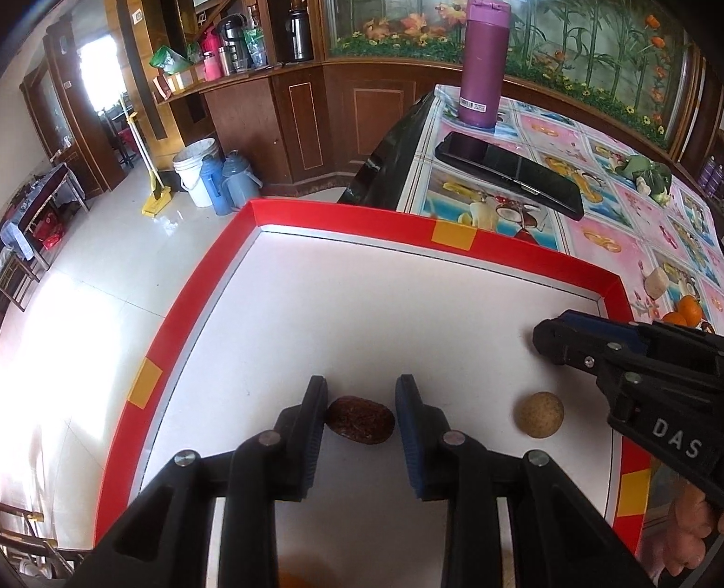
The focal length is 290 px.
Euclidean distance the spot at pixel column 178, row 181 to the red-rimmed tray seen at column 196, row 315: 212 cm
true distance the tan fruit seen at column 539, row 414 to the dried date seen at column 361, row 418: 8 cm
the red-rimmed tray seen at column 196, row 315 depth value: 15 cm
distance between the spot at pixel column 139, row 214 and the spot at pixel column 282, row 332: 236 cm
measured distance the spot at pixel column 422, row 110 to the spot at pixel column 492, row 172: 20 cm
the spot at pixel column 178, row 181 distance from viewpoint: 165 cm
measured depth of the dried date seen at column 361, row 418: 10 cm
